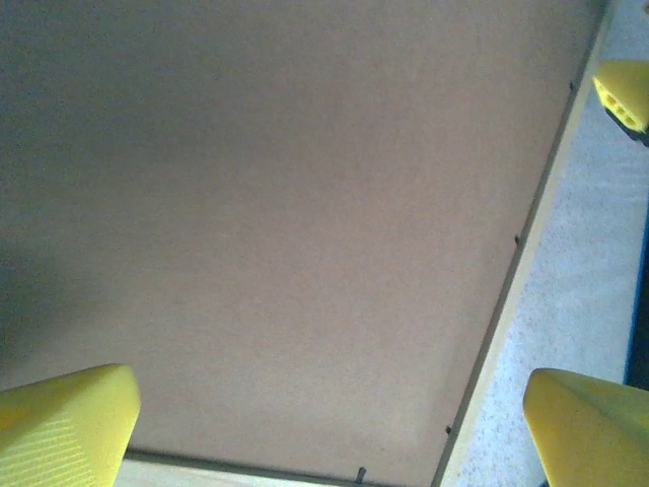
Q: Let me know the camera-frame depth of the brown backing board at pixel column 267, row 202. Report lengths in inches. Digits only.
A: 6.5
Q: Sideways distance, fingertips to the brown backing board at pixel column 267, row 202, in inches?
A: left by 1.1
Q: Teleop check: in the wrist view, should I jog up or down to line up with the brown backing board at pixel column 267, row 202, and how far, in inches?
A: up by 0.5
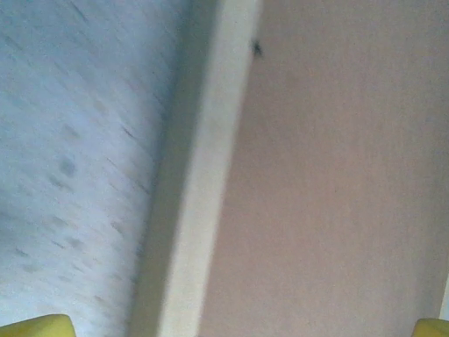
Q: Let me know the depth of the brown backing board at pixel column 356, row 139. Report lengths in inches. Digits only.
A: 9.0
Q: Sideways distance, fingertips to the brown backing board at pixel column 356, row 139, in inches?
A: right by 3.0
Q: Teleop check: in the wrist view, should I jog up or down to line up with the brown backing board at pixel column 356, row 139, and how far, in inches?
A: up by 0.4
